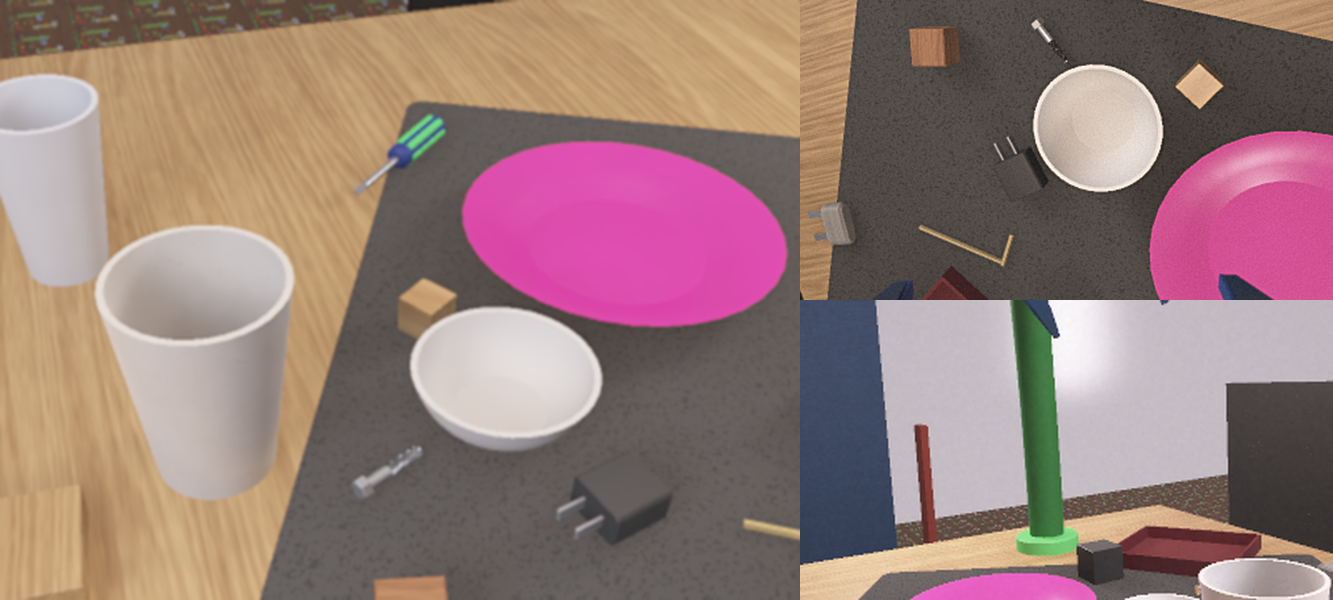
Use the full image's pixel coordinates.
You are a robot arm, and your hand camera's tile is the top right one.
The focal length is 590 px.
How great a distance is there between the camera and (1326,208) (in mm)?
430

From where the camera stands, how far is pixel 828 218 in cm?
52.6

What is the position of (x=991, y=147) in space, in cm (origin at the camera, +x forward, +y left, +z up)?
(48.4, 6.2, 0.3)

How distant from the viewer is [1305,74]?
41.2 cm

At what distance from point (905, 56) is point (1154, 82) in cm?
20.5

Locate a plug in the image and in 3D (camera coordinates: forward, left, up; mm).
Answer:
(1019, 171), at (462, 37, -17)

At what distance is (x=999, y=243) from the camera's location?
19.99 inches

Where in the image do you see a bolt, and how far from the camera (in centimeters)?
(1049, 39), 44.0 centimeters

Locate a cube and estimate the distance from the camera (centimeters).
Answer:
(1199, 83), 40.8 centimeters

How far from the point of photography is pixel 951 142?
1.614ft

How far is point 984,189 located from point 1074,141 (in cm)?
9.3

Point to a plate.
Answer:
(1302, 241)

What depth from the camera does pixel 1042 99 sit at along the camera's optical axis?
428 mm

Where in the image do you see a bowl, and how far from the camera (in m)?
[1098, 128], 0.454 m

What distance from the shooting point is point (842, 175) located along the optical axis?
1.730 ft

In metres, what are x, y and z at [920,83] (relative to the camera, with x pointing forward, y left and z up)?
(0.484, 0.122, 0.055)

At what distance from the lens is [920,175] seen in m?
0.508
